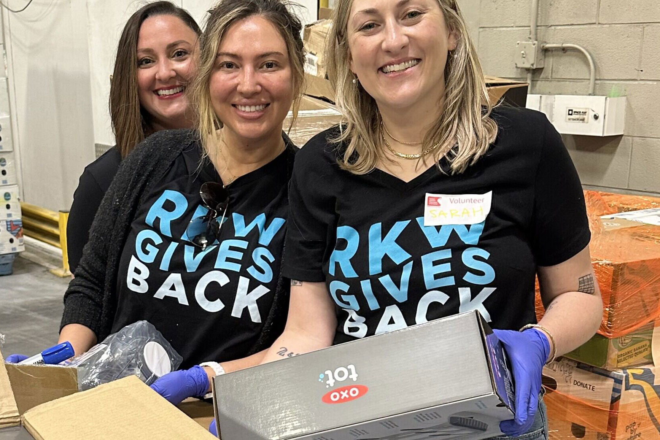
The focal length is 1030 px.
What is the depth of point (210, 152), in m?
1.810
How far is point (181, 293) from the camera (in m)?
1.713
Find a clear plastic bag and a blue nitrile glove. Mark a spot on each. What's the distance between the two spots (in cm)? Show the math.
Clear plastic bag: at (126, 357), depth: about 161.3 cm
Blue nitrile glove: at (524, 374), depth: about 132.5 cm
Offset across the image: about 55.5 cm
Depth offset = 161.3 - 132.5 = 28.8 cm
Straight-line distance = sqrt(offset across the image^2 + depth offset^2) = sqrt(55.5^2 + 28.8^2) = 62.5 cm
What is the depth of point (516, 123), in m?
1.523
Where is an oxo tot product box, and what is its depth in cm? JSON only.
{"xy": [375, 388], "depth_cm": 122.0}
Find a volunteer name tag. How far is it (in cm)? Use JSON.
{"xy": [456, 208], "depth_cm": 149.7}
